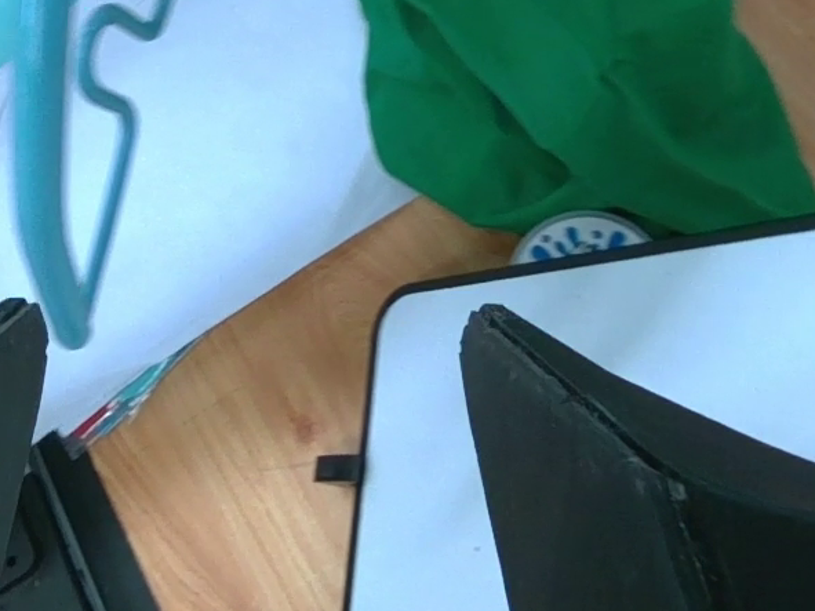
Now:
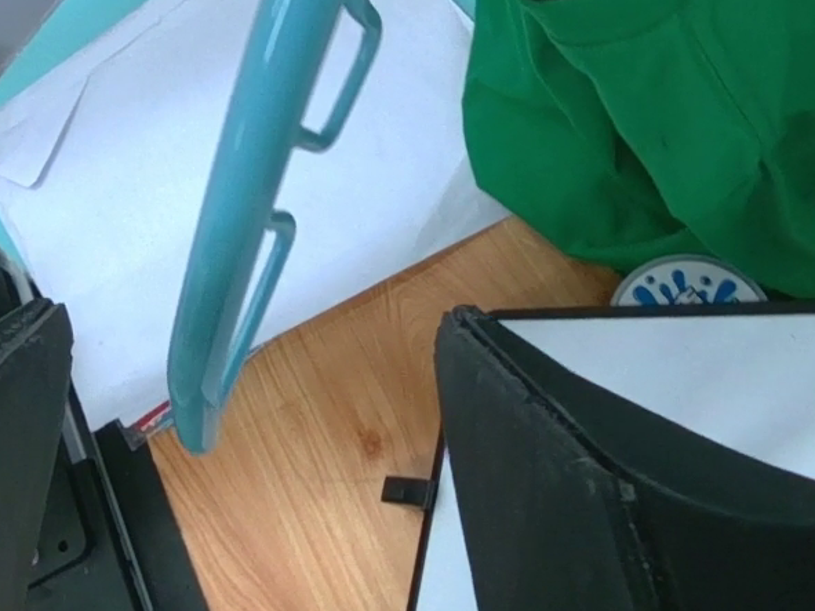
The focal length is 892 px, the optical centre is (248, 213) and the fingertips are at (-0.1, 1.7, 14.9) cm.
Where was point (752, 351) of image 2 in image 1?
[640, 291]
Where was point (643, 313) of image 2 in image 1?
[539, 268]
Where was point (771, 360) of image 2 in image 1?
[659, 298]
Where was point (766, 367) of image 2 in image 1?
[655, 305]
